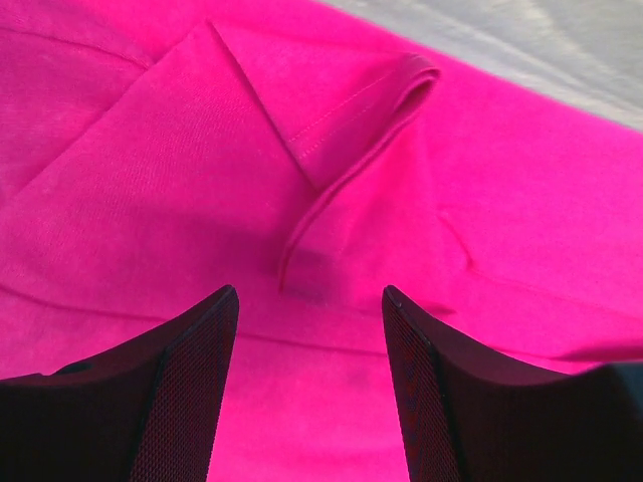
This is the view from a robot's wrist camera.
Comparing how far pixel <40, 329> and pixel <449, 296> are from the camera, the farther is pixel <449, 296>.
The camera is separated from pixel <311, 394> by 199 mm.
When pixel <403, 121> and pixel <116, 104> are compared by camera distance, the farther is pixel <403, 121>.
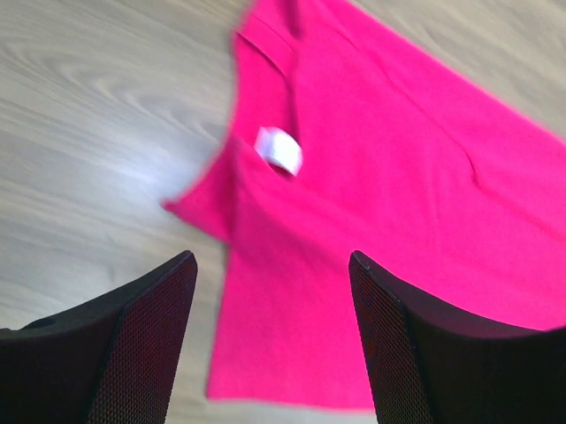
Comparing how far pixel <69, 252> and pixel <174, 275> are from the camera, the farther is pixel <69, 252>.
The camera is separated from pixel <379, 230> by 313 mm.
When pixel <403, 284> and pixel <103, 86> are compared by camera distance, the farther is pixel <103, 86>.
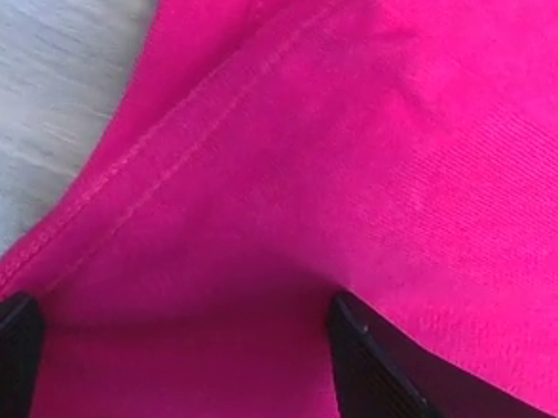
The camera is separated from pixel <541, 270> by 159 mm.
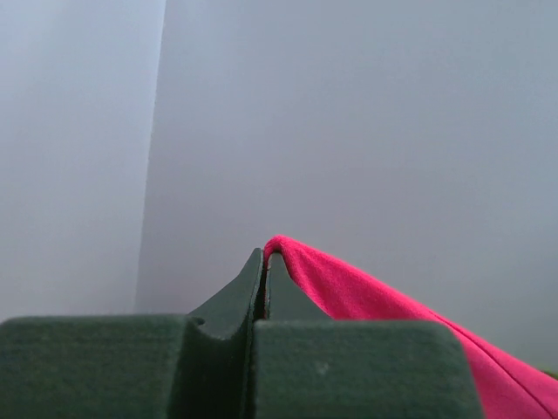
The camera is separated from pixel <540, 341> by 821 mm.
